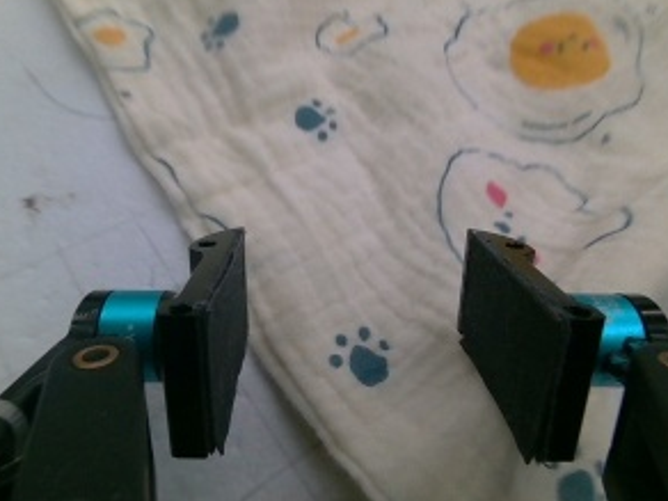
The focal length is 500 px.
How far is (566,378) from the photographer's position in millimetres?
73

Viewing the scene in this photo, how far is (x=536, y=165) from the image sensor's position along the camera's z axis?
16.6cm

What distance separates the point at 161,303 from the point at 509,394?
5.9 centimetres

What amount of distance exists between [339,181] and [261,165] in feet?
0.08

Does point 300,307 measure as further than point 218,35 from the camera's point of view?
No

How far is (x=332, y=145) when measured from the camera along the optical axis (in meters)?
0.15

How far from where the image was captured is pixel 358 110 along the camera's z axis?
16.5 cm

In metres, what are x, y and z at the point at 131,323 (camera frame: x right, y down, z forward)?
(-0.031, 0.011, 0.074)

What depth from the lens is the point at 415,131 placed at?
0.540 feet

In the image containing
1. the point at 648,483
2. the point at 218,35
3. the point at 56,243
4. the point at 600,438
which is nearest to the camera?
the point at 648,483

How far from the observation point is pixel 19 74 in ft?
0.49

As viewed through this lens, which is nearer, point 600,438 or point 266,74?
point 600,438

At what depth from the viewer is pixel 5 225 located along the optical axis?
0.12 metres

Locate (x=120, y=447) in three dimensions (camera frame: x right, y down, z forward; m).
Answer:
(-0.023, 0.021, 0.051)

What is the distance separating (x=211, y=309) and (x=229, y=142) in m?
0.09

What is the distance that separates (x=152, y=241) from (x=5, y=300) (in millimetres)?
35

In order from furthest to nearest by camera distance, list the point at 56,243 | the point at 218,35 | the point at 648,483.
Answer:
1. the point at 218,35
2. the point at 56,243
3. the point at 648,483

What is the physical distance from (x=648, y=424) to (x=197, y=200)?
0.11 metres

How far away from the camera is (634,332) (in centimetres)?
7.8

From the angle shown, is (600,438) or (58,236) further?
(58,236)

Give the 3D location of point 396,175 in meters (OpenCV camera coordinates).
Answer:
(0.019, -0.023, 0.153)

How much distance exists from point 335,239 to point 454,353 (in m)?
0.04

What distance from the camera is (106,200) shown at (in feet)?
0.42
